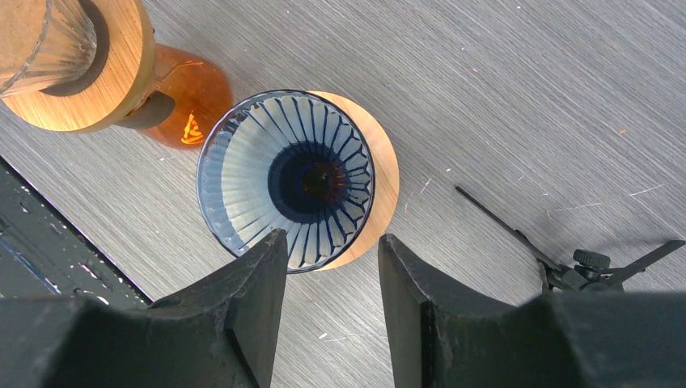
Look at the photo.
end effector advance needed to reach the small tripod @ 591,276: 0.03 m
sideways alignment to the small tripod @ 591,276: right: 0.18 m
